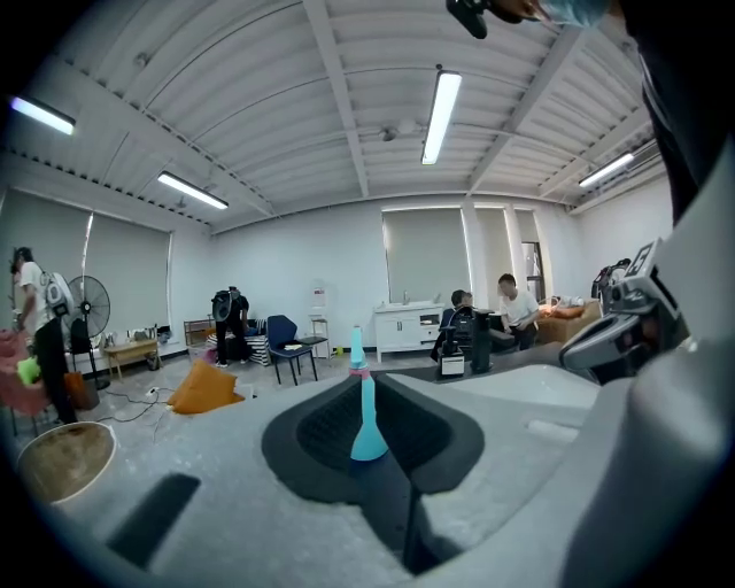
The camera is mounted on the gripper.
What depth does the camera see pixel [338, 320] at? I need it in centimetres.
307.3

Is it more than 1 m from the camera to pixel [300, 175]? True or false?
True

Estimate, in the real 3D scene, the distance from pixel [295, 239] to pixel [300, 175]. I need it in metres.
1.246

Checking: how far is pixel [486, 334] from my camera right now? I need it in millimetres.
453

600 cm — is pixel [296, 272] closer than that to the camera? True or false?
True

